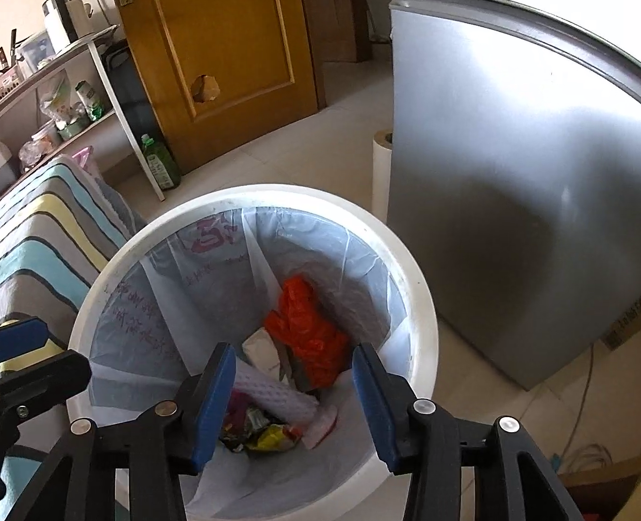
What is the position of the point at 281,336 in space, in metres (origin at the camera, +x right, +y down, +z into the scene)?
(-0.038, 0.074, 0.283)

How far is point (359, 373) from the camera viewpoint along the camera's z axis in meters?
0.11

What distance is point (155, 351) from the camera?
0.23m

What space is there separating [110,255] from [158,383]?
241mm

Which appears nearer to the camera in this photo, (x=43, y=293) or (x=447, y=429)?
(x=447, y=429)

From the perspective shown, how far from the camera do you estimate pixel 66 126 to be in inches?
30.53

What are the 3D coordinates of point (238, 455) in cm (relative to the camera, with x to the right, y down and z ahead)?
(-7.3, 18.2, 22.9)

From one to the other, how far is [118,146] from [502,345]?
1531mm

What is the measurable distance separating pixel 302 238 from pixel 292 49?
1.28m

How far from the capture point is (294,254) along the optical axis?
260 mm

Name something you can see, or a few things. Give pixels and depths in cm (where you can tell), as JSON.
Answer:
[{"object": "clear plastic cup", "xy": [280, 395]}, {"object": "white round trash bin", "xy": [420, 300], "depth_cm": 15.3}, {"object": "wooden door", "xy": [216, 47], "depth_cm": 90.6}, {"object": "orange bag", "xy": [308, 334], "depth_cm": 27.1}]

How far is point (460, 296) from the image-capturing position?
1.740ft

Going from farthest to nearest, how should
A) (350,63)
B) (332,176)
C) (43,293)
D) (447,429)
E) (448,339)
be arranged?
(350,63) → (332,176) → (448,339) → (43,293) → (447,429)

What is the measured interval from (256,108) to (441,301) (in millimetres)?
1106

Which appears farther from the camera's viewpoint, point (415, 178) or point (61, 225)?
point (415, 178)

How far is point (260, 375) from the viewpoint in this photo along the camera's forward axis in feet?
0.89

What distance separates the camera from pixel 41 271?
0.567 ft

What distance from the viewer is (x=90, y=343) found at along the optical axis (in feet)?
0.53
